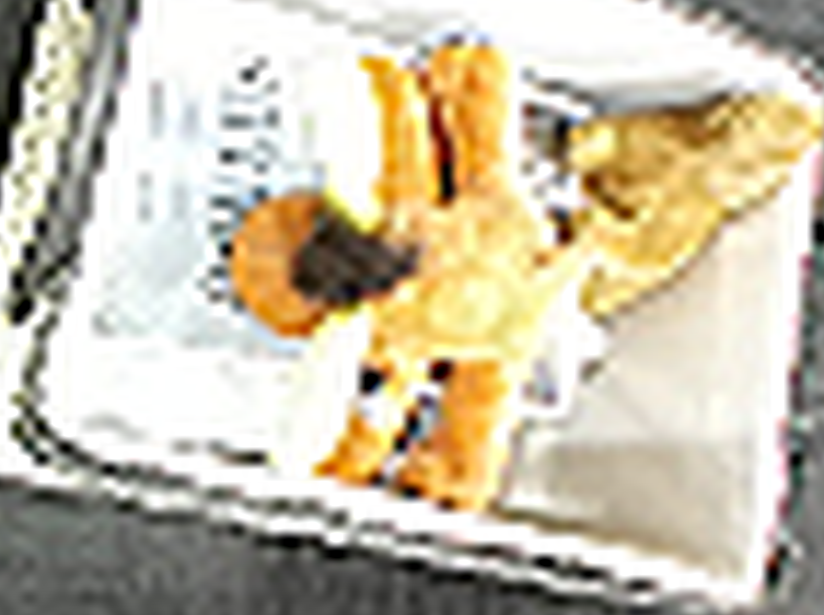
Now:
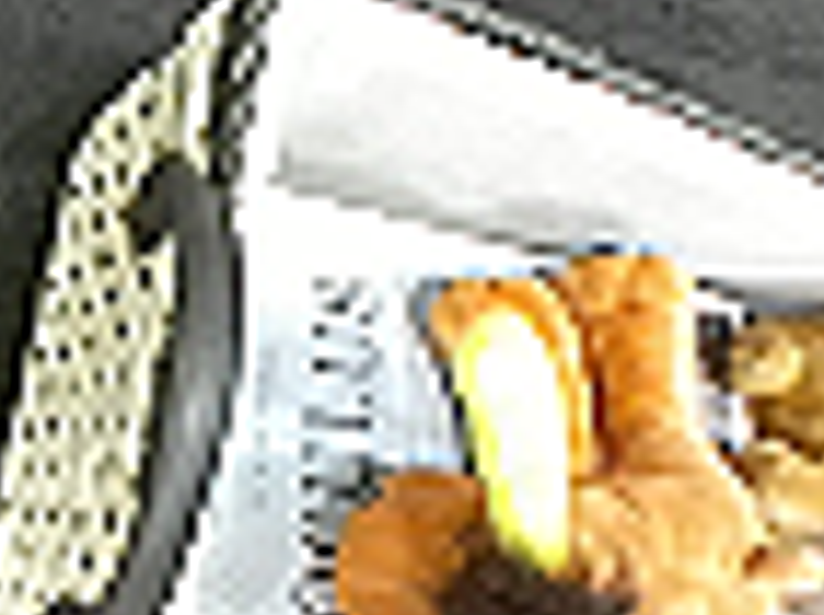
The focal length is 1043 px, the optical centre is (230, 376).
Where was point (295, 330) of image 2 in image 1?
[211, 91]
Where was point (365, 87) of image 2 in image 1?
out of view
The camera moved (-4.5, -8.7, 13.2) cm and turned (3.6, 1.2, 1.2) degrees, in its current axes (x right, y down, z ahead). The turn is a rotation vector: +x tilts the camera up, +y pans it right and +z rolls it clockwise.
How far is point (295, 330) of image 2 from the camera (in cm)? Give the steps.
Same point in image 1: (211, 91)
Lens distortion: small
Corrected for the turn = (211, 91) rotated by (-3.6, -1.2, -1.2) degrees = (184, 161)
Shift in y = 161 - 330 = -169 px
Pixels from centre = 161 - 376 = -215 px
Depth = (focal length * move down - pixels from centre * move ahead) / shift = (1043 * (-8.7) - (-215) * 13.2) / (-169) = (-9074.1 - (-2838)) / (-169) = -6236.1 / (-169) = 36.9 cm
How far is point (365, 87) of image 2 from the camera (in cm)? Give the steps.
Same point in image 1: out of view, so can't triangulate
Depth: about 34.5 cm
